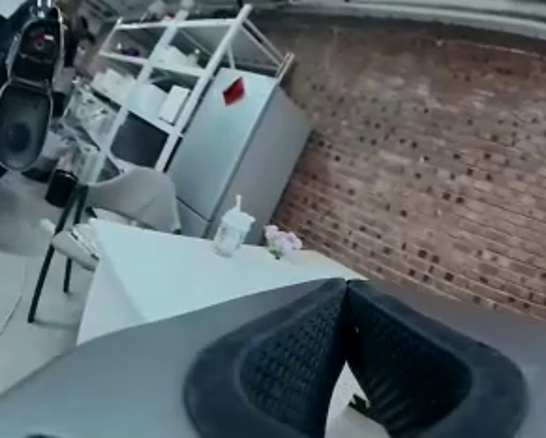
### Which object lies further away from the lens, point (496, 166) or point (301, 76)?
point (301, 76)

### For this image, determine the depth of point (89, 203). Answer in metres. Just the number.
1.37

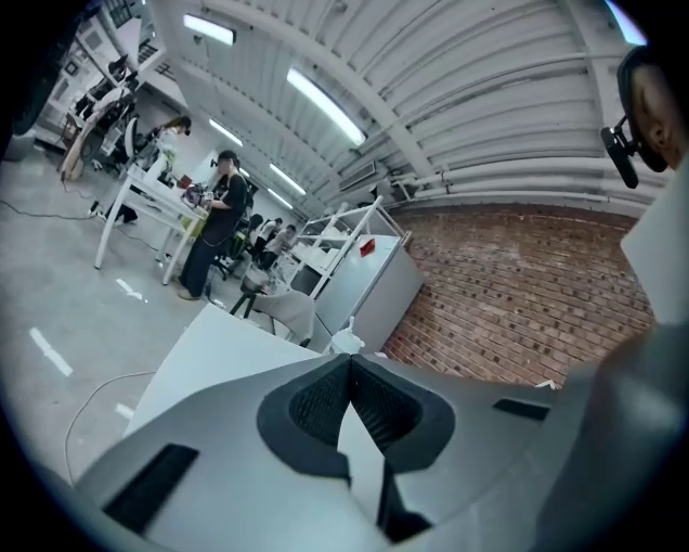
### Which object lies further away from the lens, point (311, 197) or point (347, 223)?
point (311, 197)

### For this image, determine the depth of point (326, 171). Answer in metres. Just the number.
3.27

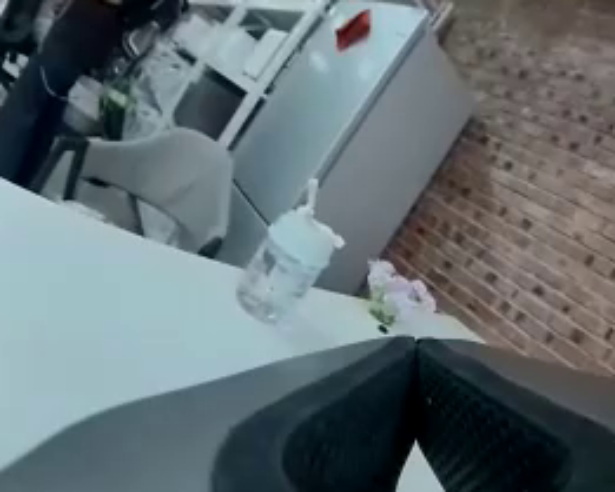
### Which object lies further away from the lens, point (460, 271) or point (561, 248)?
point (460, 271)

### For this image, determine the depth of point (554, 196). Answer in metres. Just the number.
1.08

